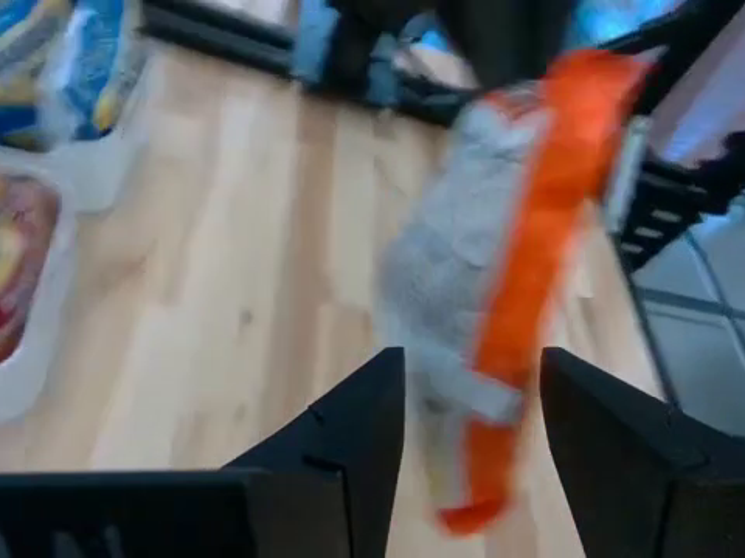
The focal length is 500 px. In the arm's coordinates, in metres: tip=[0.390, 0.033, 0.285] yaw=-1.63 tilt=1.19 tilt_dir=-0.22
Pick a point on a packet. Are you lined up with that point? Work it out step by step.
Packet: at (508, 295)
Where the gripper would land, going straight down: (472, 371)
Offset right in the image ~ 0.001 m
Offset up in the image ~ 0.009 m
Image right, in the arm's axes = (cos(yaw), sin(yaw)) = (cos(-1.63), sin(-1.63)) = (-0.059, -0.998)
Image up, in the arm's axes = (-sin(yaw), cos(yaw)) = (0.998, -0.059)
Move = offset right * image right + offset up * image up = 0.001 * (-0.059, -0.998) + 0.009 * (0.998, -0.059) = (0.009, -0.002) m
Target = tip + move = (0.390, 0.033) + (0.009, -0.002) = (0.399, 0.031) m
Distance to move = sqrt(0.009**2 + (-0.002)**2) = 0.009 m
Lined up (within 0.02 m)? 0.009 < 0.02, so yes
